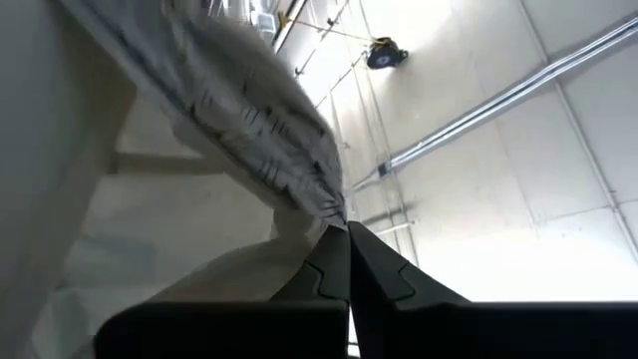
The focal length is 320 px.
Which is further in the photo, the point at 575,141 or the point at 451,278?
the point at 451,278

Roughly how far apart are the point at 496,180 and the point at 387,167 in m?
1.143

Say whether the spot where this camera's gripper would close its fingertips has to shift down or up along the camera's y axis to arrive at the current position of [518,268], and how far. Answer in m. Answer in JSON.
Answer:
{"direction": "down", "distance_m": 0.520}

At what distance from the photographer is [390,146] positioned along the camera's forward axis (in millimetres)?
3116

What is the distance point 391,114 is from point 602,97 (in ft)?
5.440

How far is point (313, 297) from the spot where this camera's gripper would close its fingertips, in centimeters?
5.1

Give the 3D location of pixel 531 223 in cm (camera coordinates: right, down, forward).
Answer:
(128.2, 25.2, 194.7)

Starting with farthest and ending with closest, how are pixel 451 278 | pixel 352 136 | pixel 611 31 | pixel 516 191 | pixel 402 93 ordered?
pixel 352 136, pixel 402 93, pixel 451 278, pixel 516 191, pixel 611 31

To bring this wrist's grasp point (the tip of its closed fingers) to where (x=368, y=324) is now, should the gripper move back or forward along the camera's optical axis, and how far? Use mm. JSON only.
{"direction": "back", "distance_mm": 31}

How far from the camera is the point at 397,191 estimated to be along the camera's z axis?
120.14 inches

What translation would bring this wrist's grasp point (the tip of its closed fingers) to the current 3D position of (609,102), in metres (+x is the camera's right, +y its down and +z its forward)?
(1.475, -0.432, 1.534)

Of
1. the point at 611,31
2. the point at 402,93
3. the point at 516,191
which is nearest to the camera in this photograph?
the point at 611,31

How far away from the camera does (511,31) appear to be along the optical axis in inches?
82.44

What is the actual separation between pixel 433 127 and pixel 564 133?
3.210ft

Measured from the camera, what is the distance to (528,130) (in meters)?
1.988

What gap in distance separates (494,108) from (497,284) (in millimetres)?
1178

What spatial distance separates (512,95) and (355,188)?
1876mm

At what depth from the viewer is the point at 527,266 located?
6.408 ft

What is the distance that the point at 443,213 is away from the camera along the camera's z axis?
2.544 m

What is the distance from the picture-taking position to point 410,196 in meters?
2.871

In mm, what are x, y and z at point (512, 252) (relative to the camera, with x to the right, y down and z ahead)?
(1222, 448, 2040)

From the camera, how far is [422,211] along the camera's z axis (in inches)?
107.63

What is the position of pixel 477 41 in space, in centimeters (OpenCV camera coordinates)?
(112.8, -102.1, 231.7)

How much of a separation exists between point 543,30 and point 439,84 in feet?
2.613

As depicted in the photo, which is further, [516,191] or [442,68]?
[442,68]

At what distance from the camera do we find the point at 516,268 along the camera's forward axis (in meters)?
2.011
